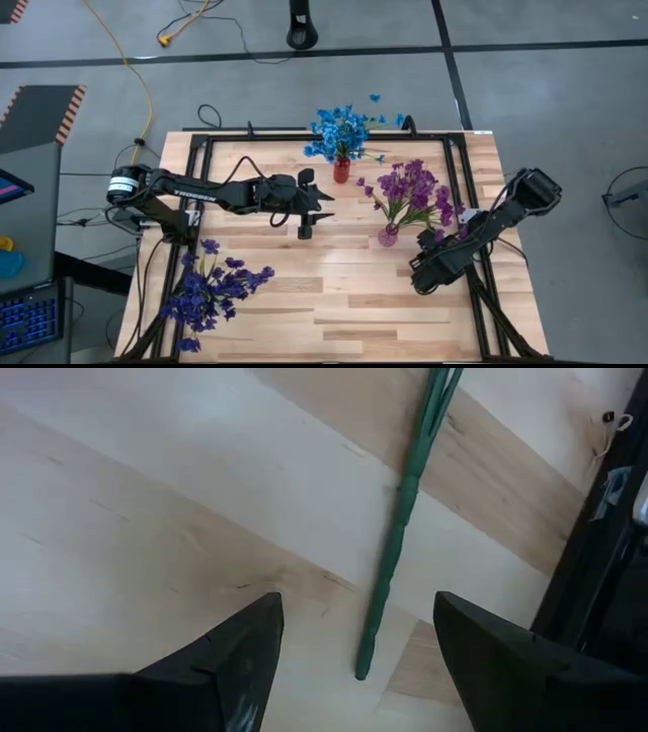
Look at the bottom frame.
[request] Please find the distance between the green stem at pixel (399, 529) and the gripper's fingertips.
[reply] 3.3 centimeters.
